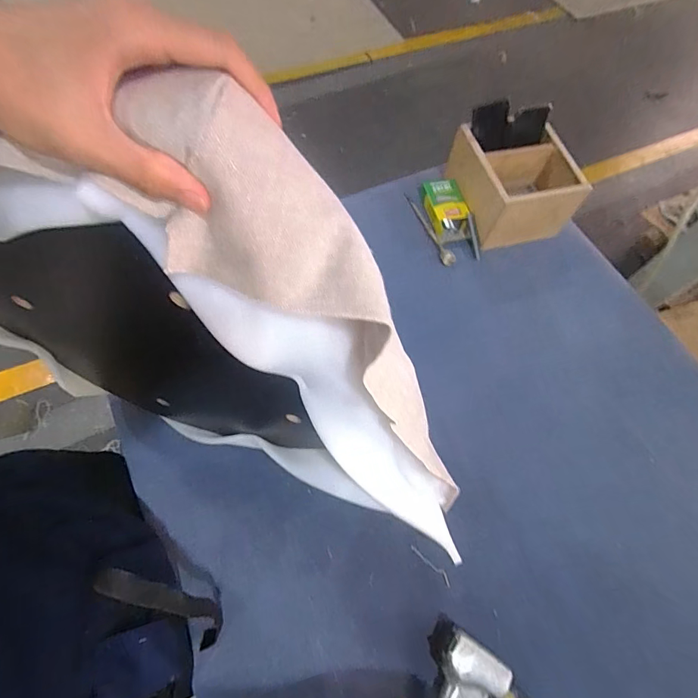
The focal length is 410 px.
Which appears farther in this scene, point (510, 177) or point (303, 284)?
point (510, 177)

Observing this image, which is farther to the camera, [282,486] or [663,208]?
[663,208]

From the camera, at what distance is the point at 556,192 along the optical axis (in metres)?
0.751

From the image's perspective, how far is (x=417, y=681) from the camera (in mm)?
534

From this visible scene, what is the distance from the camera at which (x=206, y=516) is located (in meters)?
0.622

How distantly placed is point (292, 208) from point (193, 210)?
0.053 metres

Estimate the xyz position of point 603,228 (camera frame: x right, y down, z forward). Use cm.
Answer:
(124.1, -58.8, 198.1)

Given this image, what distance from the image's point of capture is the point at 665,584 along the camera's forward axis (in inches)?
24.10

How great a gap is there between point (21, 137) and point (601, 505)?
787 mm

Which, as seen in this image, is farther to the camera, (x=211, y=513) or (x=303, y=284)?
(x=211, y=513)

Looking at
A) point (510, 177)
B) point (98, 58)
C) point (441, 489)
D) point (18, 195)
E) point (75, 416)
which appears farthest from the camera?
point (75, 416)

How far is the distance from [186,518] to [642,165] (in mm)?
2572

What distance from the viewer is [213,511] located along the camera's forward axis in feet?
2.053

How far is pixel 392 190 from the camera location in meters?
0.896

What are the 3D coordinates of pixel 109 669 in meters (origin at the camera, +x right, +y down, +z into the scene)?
(-0.236, 0.316, 0.401)

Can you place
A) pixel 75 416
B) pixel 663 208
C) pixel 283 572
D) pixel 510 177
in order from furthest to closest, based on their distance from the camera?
pixel 663 208 → pixel 75 416 → pixel 510 177 → pixel 283 572

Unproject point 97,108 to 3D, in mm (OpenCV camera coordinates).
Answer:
(-118, -113, 190)

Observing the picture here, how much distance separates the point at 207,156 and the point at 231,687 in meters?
0.629

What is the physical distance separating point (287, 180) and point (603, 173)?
8.138 ft

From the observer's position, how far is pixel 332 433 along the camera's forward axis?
0.422 meters

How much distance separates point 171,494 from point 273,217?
54.8cm

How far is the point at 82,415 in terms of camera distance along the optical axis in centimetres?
144.4

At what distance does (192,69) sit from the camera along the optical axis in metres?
0.203
